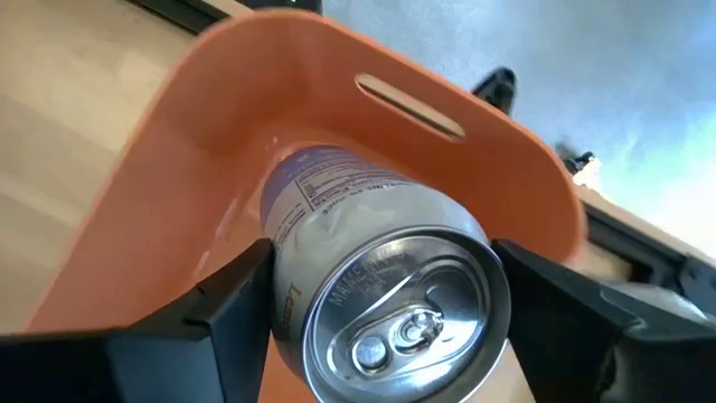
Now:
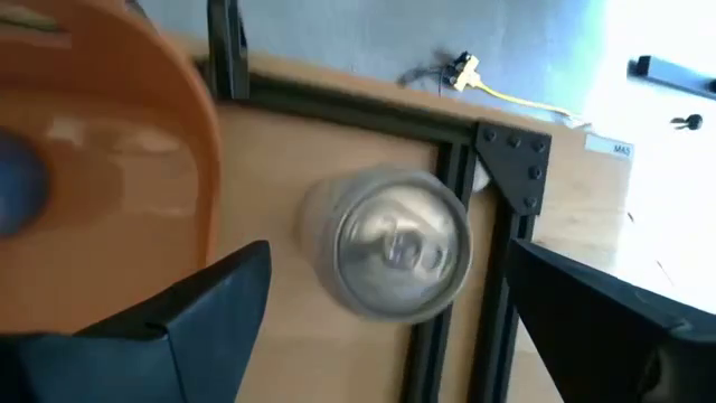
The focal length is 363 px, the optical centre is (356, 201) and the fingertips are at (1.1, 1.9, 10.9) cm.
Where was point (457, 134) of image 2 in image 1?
[660, 262]
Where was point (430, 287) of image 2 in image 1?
out of view
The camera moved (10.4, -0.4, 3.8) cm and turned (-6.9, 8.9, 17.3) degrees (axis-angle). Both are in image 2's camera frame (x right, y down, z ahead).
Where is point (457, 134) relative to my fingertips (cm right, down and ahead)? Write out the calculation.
Match in image 1: (660, 262)
Lens distortion: small
With the camera's turn undone = (660, 262) rotated by (6.9, -8.9, -17.3) degrees = (573, 139)
Disparity in x = 573 − 457 = 116 px
Pixels from centre = 573 − 356 = 217 px
Depth = (focal length × move right − pixels from centre × move ahead) ÷ disparity = (363 × 10.4 − 217 × 3.8) ÷ 116 = (3775.2 − 824.6) ÷ 116 = 2950.6 ÷ 116 = 25.4 cm
Right of the camera = (x − centre x) × depth ÷ focal length = (457 − 356) × 25.4 ÷ 363 = 7.1 cm
Down from the camera = (y − centre y) × depth ÷ focal length = (134 − 201) × 25.4 ÷ 363 = -4.7 cm
Offset = (right, down, depth) − fingertips = (7.1, -4.7, 25.4) − (1.1, 1.9, 10.9) = (6.0, -6.6, 14.5) cm
Is that point where the fingertips would close? no
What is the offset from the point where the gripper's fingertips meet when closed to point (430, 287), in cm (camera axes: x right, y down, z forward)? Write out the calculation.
Match in image 1: out of view, so can't triangulate
Depth by eye ≈ 13.5 cm
Right of the camera = (x − centre x) × depth ÷ focal length = (430 − 356) × 13.5 ÷ 363 = 2.8 cm
Down from the camera = (y − centre y) × depth ÷ focal length = (287 − 201) × 13.5 ÷ 363 = 3.2 cm
Offset = (right, down, depth) − fingertips = (2.8, 3.2, 13.5) − (1.1, 1.9, 10.9) = (1.7, 1.3, 2.6) cm
Is that point where the fingertips would close? no
